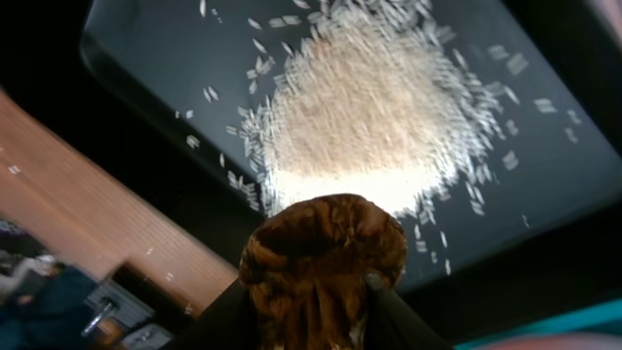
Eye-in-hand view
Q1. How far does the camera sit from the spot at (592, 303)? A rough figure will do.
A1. about 14cm

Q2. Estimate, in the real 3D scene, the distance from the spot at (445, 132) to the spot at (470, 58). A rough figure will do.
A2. about 3cm

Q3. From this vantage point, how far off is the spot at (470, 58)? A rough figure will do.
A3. about 13cm

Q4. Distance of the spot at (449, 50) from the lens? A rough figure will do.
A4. about 13cm

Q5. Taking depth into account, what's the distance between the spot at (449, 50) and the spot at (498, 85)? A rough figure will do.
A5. about 3cm

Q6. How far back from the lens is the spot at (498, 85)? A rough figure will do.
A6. about 13cm

